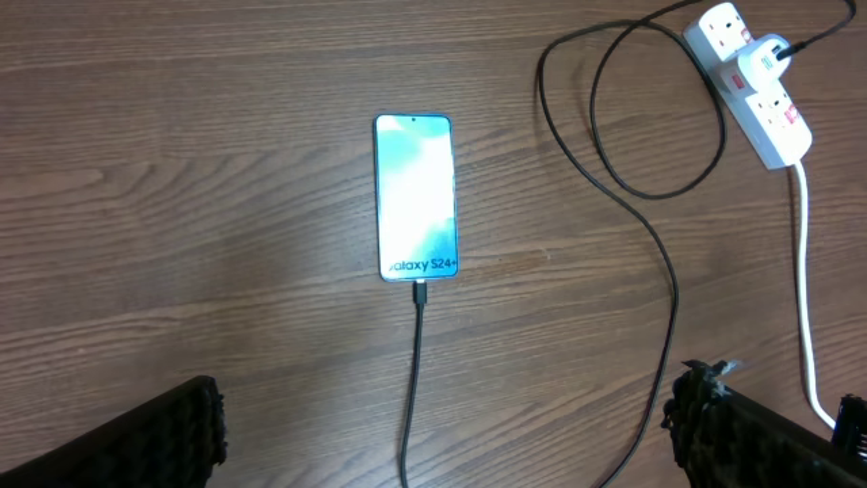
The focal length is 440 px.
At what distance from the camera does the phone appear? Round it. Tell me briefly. The estimated depth of the phone from the camera is 42 centimetres.
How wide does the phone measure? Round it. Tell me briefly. For the phone, the width is 8 centimetres.
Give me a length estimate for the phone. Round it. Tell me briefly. The span of the phone along its longest direction is 16 centimetres.
